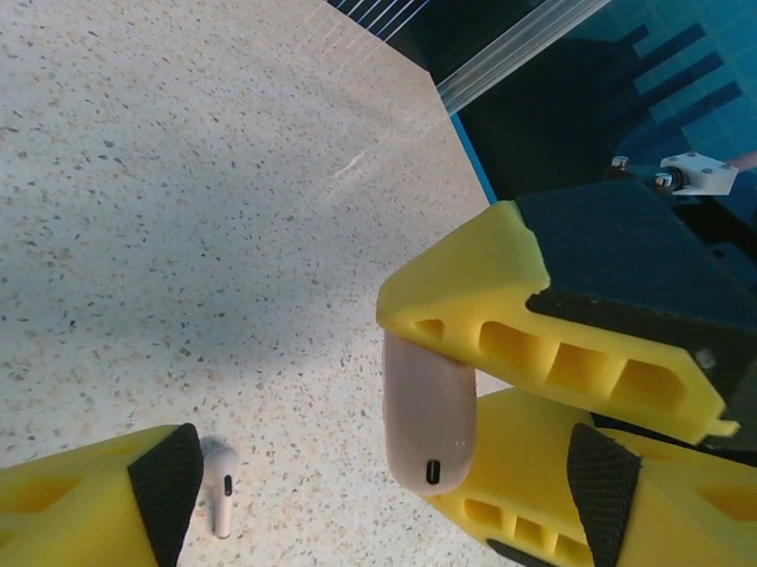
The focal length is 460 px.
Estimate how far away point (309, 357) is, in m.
0.26
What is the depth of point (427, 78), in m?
0.66
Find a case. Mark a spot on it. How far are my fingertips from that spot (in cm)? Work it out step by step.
Where the fingertips would meet: at (384, 451), depth ≈ 9.3 cm
Case: at (427, 414), depth ≈ 9.8 cm
Forward = object depth − fingertip depth = 9.8 − 9.3 = 0.5 cm
Right of the fingertips ≈ 0.9 cm
Down from the fingertips ≈ -0.6 cm
Straight-line distance = √(forward² + right² + down²) = √(0.5² + 0.9² + (-0.6)²) = 1.2 cm
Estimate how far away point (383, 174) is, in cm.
42.1
